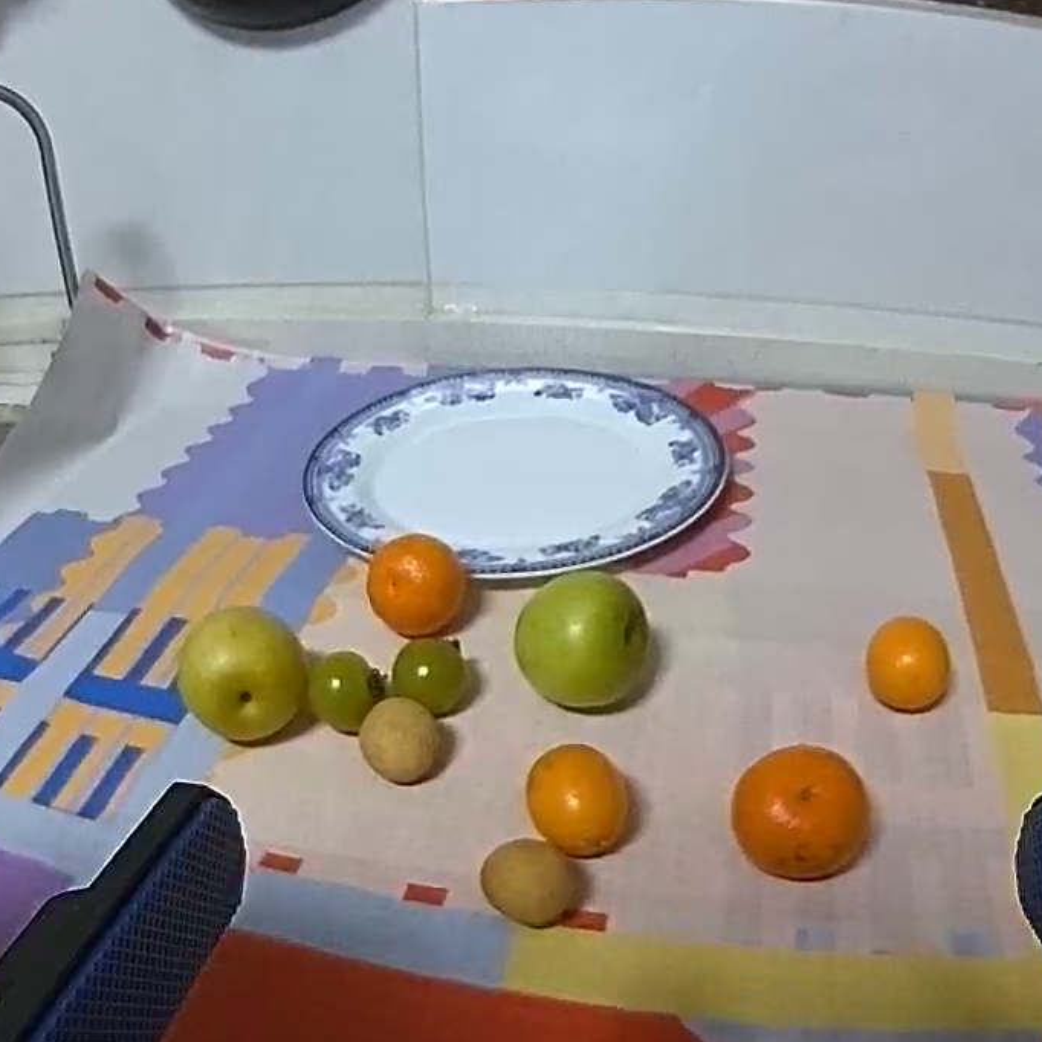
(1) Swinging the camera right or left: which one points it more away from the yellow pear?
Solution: right
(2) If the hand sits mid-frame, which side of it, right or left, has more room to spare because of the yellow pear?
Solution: right
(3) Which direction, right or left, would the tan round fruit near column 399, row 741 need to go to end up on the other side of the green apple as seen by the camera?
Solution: right
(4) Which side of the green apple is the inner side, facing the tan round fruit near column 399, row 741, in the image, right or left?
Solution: left
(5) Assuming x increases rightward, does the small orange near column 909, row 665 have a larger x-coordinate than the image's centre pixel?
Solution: yes
